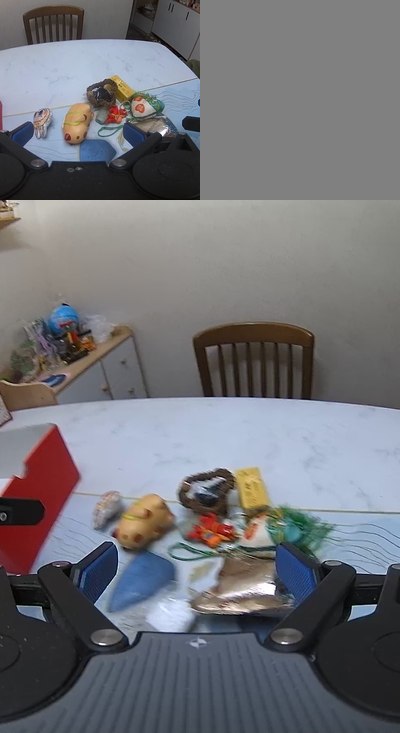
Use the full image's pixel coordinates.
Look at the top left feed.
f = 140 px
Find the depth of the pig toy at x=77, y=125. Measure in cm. I'd say 22.7 cm.
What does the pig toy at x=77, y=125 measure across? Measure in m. 0.046 m, roughly.
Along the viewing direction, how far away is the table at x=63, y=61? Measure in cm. 41.7 cm from the camera.
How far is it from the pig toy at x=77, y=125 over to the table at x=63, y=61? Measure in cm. Roughly 24.5 cm.
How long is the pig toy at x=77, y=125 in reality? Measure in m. Roughly 0.077 m at its longest.
